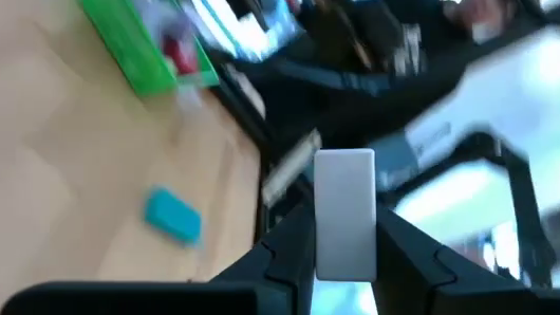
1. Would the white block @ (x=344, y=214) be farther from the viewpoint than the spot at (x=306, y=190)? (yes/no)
no
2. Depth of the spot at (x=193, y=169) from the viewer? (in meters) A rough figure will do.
I'd estimate 0.44 meters.
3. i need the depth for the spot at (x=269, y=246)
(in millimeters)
The depth is 73 millimeters.
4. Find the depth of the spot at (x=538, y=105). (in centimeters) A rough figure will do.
Approximately 236 centimeters.
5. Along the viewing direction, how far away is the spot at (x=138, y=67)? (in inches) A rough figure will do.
The depth is 15 inches.
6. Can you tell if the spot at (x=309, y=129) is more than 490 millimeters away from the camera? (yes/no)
yes
